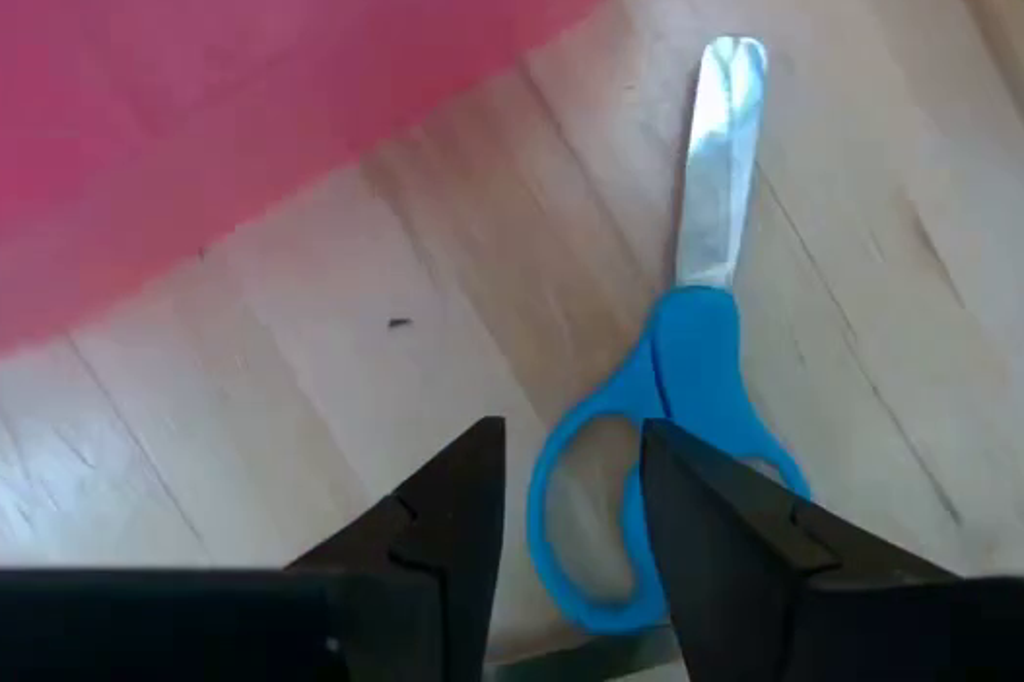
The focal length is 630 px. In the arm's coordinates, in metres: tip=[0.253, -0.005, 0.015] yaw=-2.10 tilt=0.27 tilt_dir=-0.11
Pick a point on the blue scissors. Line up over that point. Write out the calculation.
Blue scissors: pixel (667, 403)
Going straight down, the gripper lands at: (578, 406)
Offset right in the picture ≈ 0.018 m
Offset up in the picture ≈ 0.001 m
Picture right, in the arm's axes = (cos(yaw), sin(yaw)) = (cos(-2.10), sin(-2.10)) = (-0.505, -0.863)
Picture up, in the arm's axes = (-sin(yaw), cos(yaw)) = (0.863, -0.505)
Move = offset right × picture right + offset up × picture up = 0.018 × (-0.505, -0.863) + 0.001 × (0.863, -0.505) = (-0.008, -0.016) m
Goal = tip + move = (0.253, -0.005) + (-0.008, -0.016) = (0.245, -0.021) m
Distance to move = √((-0.008)² + (-0.016)²) = 0.018 m
Lined up already (within 0.02 m)? 0.018 < 0.02, so yes
